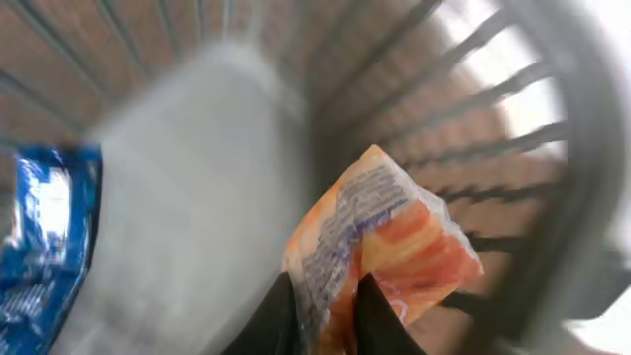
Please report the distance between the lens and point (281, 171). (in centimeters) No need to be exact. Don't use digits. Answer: thirty-five centimetres
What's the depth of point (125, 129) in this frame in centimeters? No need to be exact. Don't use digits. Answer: thirty-one centimetres
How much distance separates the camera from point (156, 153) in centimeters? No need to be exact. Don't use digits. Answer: thirty-two centimetres
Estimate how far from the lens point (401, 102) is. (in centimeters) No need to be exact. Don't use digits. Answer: twenty-seven centimetres
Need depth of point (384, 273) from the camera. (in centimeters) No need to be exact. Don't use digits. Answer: nine centimetres
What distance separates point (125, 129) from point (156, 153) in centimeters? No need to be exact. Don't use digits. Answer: four centimetres
